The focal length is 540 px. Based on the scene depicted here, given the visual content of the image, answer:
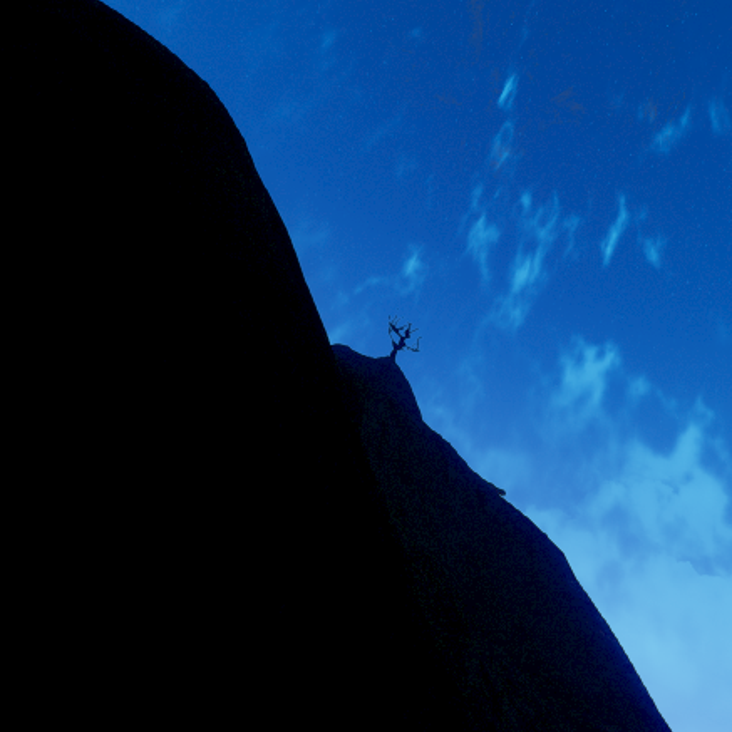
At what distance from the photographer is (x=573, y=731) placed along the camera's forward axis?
1238 centimetres

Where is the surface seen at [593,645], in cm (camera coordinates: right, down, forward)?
(770, 938, 1772)

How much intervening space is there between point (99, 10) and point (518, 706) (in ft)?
40.0

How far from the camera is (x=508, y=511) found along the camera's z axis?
2077cm

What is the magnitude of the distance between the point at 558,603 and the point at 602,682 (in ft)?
8.23

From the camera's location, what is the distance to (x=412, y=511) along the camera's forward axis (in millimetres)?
14834

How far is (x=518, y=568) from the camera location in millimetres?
18545

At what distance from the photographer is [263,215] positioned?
127 inches

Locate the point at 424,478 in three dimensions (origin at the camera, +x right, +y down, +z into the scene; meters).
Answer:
(1.85, 3.42, 16.41)

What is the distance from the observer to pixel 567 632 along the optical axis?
682 inches

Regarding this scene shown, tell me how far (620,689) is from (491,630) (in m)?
4.93

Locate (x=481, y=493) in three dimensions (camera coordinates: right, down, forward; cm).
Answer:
(450, 487, 2043)

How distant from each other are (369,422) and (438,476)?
5.58 meters

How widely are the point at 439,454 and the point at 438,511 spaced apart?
8.07 feet

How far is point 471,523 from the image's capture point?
1870cm

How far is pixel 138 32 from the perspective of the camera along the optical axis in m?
2.93

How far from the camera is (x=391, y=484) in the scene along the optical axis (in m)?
14.1
